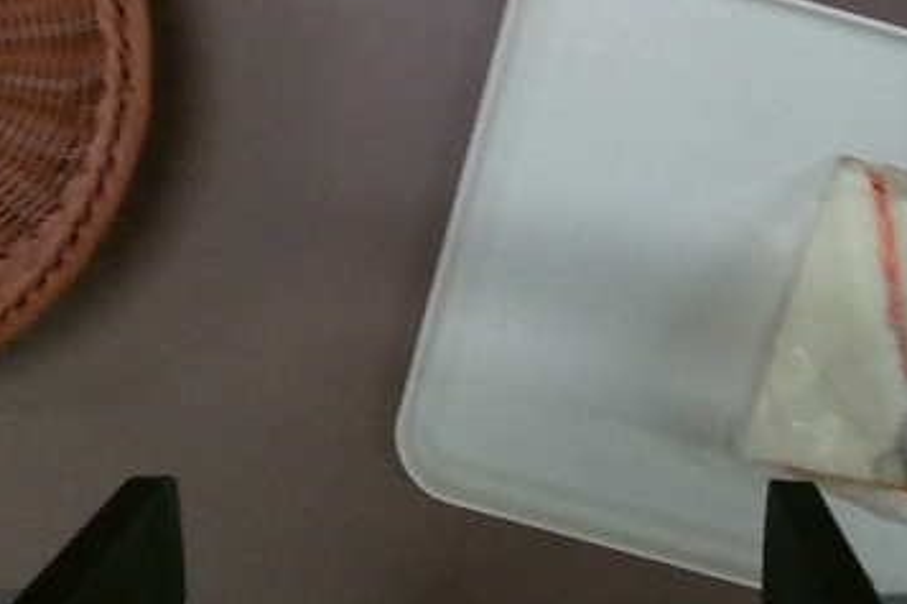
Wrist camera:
sandwich pixel	(867, 335)
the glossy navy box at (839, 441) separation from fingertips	Not in the image.
the cream tray at (622, 238) along-axis distance ahead of gripper	28.9 centimeters.
